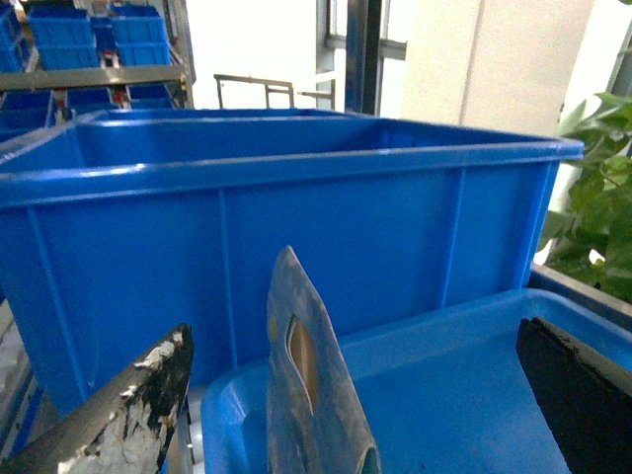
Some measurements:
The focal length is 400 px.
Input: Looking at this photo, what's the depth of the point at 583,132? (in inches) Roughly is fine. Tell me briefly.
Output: The point at 583,132 lies at roughly 42 inches from the camera.
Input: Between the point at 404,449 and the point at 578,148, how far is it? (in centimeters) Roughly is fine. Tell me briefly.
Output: From the point at 578,148 to the point at 404,449 it is 31 centimeters.
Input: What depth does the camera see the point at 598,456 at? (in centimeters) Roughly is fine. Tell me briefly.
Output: In this image, the depth of the point at 598,456 is roughly 8 centimeters.
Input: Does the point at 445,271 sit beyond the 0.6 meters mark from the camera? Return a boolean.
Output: false
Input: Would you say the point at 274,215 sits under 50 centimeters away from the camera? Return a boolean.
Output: true
